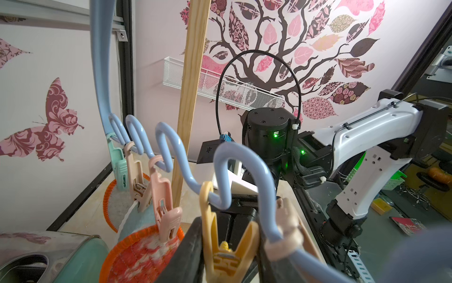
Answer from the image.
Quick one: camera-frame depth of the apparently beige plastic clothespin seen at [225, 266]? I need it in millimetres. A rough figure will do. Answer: 78 millimeters
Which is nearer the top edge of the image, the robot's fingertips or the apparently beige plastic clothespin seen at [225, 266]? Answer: the robot's fingertips
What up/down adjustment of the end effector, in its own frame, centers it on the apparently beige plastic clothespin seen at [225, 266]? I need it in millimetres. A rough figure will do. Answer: down 1 millimeter
